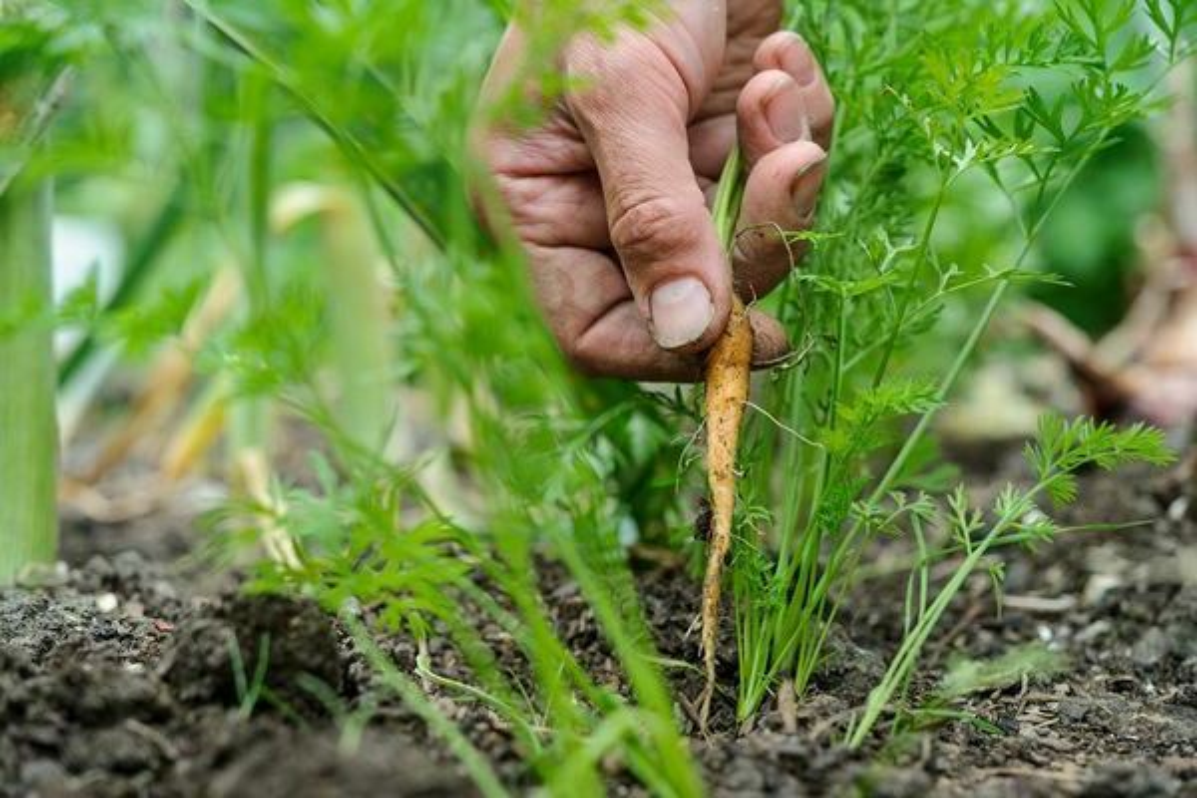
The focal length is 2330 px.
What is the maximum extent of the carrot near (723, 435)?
Looks like 14 cm.

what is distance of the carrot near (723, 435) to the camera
Approximately 54 cm.

